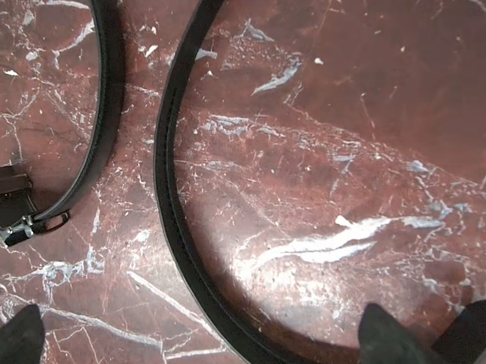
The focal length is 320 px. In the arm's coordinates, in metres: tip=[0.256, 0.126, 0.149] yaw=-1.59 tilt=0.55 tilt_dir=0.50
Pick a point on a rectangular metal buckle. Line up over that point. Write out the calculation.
Rectangular metal buckle: at (9, 199)
Going straight down, the gripper lands at: (257, 217)
Error right in the image ≈ -0.211 m
Error up in the image ≈ 0.003 m
Image right, in the arm's axes = (cos(yaw), sin(yaw)) = (cos(-1.59), sin(-1.59)) = (-0.019, -1.000)
Image up, in the arm's axes = (-sin(yaw), cos(yaw)) = (1.000, -0.019)
Move = error right * image right + error up * image up = -0.211 * (-0.019, -1.000) + 0.003 * (1.000, -0.019) = (0.007, 0.211) m
Target = tip + move = (0.256, 0.126) + (0.007, 0.211) = (0.263, 0.337) m
Length of the move = sqrt(0.007^2 + 0.211^2) = 0.211 m
Lined up to begin with (within 0.02 m)? 0.211 >= 0.02, so no
